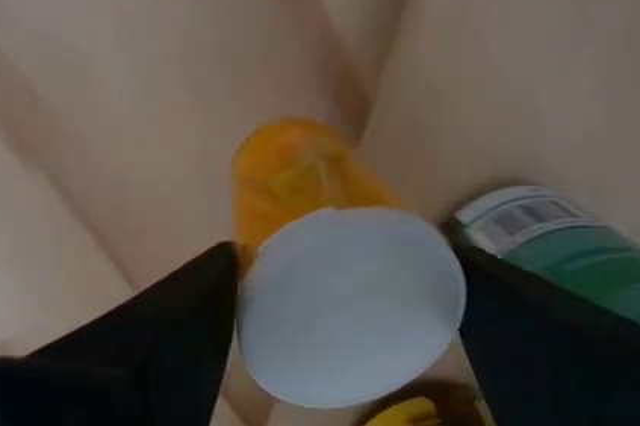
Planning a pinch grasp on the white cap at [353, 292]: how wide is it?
approx. 4.4 centimeters
